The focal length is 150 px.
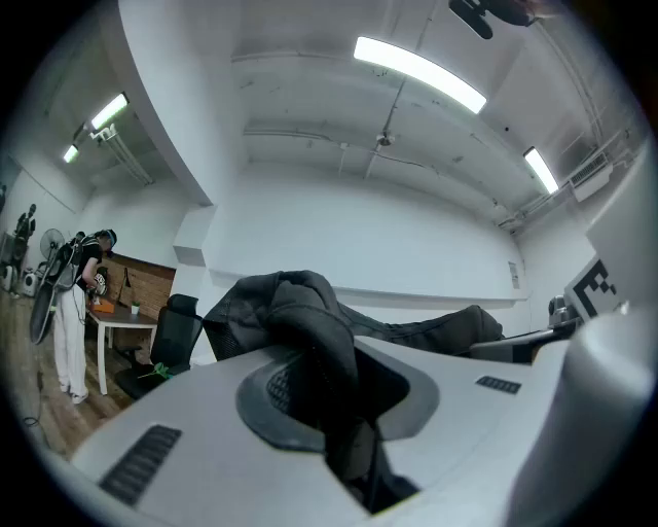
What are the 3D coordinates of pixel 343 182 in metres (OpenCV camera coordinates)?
(0.178, -0.979, 1.800)

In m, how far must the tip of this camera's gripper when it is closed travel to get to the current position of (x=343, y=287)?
1.307

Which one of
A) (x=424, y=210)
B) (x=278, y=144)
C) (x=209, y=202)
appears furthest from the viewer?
(x=424, y=210)

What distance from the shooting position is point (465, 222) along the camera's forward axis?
76.61 inches

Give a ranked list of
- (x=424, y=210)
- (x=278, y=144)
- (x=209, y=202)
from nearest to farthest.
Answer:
(x=209, y=202)
(x=278, y=144)
(x=424, y=210)

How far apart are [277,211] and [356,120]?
52.07 inches

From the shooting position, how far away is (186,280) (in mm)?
1164

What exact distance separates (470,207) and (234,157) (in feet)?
11.536

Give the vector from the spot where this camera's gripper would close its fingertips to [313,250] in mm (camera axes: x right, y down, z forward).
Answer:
(-165, -157, 1357)

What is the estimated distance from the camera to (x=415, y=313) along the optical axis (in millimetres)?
1530

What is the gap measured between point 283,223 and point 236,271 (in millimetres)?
644

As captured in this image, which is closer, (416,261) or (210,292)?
(210,292)

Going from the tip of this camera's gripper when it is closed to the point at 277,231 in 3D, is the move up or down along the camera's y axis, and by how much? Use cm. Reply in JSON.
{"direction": "up", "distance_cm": 35.6}

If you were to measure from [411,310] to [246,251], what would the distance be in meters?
1.811

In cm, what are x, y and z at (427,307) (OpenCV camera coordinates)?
(111.8, 52.5, 156.9)

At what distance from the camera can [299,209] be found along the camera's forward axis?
159.5 centimetres

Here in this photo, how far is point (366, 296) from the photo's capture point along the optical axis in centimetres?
152.1

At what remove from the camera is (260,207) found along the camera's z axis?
5.059 feet

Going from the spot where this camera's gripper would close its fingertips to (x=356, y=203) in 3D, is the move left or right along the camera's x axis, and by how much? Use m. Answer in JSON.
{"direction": "right", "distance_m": 0.301}

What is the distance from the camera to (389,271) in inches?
59.25

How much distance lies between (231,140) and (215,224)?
0.954 meters

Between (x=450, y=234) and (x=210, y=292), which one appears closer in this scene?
(x=210, y=292)

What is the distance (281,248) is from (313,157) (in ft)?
4.045

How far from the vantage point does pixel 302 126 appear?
1426 mm

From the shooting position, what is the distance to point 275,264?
4.520ft

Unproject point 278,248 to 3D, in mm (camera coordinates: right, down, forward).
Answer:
(-488, -123, 1428)
